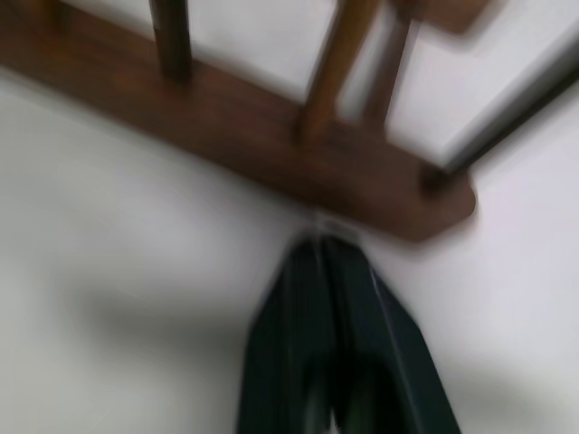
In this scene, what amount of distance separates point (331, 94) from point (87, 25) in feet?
0.216

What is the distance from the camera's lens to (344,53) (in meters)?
0.070

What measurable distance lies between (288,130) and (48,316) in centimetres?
8.1

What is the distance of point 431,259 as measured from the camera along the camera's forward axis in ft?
0.375

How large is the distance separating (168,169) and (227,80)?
1.24 inches

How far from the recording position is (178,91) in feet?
0.319

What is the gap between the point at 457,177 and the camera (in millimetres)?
92

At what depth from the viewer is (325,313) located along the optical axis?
63 mm

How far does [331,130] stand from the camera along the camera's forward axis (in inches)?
3.77

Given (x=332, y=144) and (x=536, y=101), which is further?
(x=332, y=144)

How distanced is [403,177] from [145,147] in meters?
0.076

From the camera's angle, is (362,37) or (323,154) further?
(323,154)

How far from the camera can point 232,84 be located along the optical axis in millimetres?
98

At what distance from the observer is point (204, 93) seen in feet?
0.320

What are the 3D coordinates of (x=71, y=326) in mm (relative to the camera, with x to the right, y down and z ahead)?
(-55, 29, 92)

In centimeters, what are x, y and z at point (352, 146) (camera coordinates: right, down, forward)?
(1.8, -1.9, 9.6)

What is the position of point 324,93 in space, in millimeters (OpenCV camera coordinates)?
(9, -27, 79)

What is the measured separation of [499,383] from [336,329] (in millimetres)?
79

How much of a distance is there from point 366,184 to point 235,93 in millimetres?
44

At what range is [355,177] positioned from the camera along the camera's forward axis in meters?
0.095

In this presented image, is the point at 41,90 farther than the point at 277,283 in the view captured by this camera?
Yes
